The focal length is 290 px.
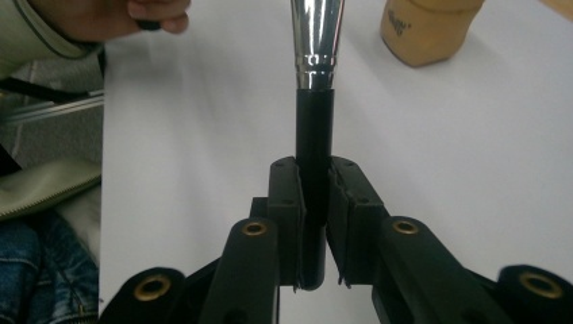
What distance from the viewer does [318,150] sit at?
8.5 cm

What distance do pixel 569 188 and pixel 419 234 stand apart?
236 millimetres

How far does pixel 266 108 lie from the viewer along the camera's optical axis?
0.877 ft

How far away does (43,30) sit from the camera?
0.23 metres

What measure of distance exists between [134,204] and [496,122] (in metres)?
0.30

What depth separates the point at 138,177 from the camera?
9.13 inches

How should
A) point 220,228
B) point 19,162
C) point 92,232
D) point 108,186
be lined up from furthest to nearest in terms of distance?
point 19,162 → point 92,232 → point 108,186 → point 220,228

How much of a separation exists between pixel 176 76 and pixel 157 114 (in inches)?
1.98

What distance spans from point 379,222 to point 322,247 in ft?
0.09

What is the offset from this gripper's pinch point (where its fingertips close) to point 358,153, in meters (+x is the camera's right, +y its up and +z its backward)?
(0.050, 0.014, -0.127)

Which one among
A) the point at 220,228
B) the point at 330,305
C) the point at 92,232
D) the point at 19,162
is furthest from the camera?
the point at 19,162

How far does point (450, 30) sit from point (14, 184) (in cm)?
47.0

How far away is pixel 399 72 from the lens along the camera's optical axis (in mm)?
288

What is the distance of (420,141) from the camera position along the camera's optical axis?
244 mm

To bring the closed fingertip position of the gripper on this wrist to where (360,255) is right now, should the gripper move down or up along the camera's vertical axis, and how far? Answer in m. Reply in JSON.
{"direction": "down", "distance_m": 0.017}

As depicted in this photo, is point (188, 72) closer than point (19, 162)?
Yes

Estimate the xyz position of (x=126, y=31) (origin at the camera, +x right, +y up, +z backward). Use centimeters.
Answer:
(-13.8, 11.3, -25.2)

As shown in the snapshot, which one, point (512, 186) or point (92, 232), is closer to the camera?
point (512, 186)

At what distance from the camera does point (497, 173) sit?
225mm

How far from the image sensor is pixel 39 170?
344mm

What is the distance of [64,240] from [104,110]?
13.1 centimetres

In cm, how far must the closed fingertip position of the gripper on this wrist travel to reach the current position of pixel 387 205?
12.3

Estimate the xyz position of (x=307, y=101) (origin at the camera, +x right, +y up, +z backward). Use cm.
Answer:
(0.6, 1.6, -8.0)

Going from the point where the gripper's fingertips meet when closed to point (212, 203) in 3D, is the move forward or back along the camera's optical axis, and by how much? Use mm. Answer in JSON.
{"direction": "forward", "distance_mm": 106}

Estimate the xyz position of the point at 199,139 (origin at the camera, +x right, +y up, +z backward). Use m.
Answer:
(-0.074, 0.019, -0.250)

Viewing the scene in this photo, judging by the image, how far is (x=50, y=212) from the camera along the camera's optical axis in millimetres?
296
